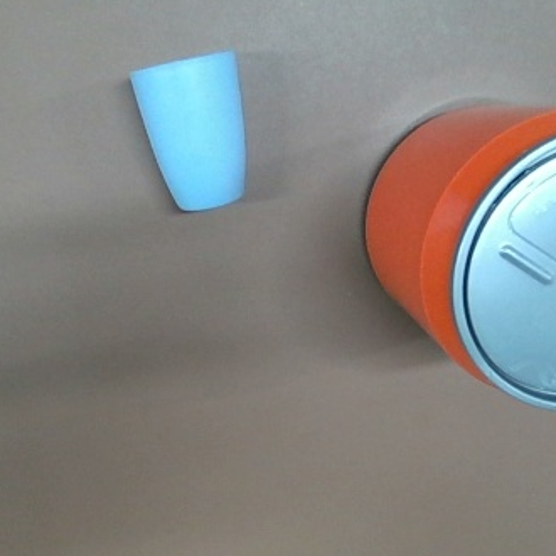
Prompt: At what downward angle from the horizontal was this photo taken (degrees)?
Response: 75

